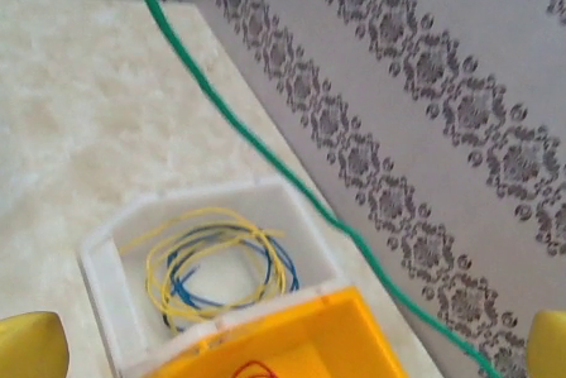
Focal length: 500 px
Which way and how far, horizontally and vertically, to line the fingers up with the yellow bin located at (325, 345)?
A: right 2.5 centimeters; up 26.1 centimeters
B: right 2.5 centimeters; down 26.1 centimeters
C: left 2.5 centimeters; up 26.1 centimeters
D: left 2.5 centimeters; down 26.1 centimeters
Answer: B
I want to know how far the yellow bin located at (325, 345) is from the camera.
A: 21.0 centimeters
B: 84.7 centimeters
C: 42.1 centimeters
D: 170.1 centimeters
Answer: C
